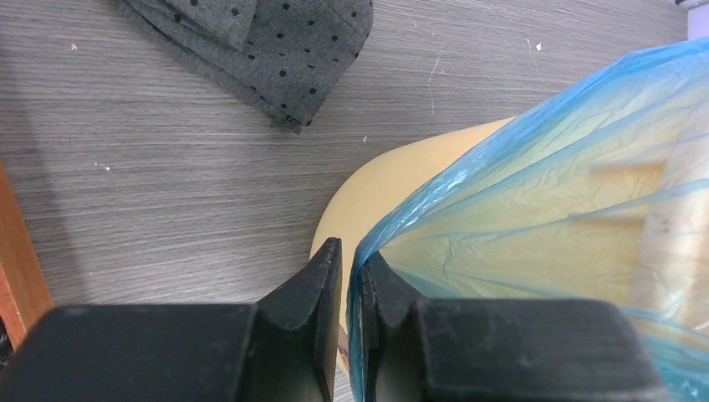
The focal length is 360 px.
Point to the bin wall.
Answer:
(376, 184)

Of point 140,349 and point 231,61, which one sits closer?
point 140,349

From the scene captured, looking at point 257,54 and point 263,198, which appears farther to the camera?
point 263,198

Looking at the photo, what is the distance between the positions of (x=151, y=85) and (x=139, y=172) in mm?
56

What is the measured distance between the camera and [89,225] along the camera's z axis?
216 millimetres

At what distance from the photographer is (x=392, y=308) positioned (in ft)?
0.26

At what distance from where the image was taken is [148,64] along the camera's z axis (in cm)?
22.8

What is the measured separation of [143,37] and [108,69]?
0.03 metres

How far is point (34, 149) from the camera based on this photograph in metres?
0.20

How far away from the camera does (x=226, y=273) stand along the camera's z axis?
0.838 feet

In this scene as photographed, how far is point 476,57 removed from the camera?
366mm

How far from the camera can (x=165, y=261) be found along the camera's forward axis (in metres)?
0.24

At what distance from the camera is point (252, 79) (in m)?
0.22

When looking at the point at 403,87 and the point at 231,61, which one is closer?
the point at 231,61

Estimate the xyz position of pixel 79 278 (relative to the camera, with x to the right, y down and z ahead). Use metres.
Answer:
(-0.165, 0.045, 0.214)

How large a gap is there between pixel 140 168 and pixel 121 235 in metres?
0.04

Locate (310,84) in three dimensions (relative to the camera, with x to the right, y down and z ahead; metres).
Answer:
(-0.028, -0.075, 0.228)

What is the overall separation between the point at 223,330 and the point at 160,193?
0.763 feet
